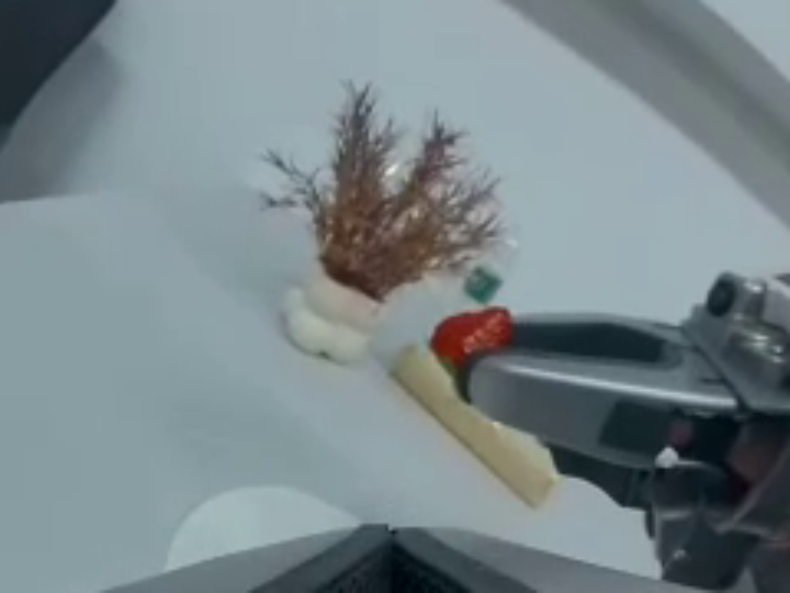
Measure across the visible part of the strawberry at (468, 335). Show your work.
Real size ≈ 3.7 cm
Edge pixels: (436, 353), (511, 313)
Size in pixels = √((511 - 436)² + (353 - 313)²) = 85 px
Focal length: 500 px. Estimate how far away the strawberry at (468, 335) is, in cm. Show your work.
Distance from the camera = focal length · real size / size in pixels = 500 · 3.7 / 85 = 21.8 cm
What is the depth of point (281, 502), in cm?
28.2
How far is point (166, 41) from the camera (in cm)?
90.6
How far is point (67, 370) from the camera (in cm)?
28.1
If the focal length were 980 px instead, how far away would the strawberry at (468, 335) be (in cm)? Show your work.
Distance from the camera = focal length · real size / size in pixels = 980 · 3.7 / 85 = 42.7 cm
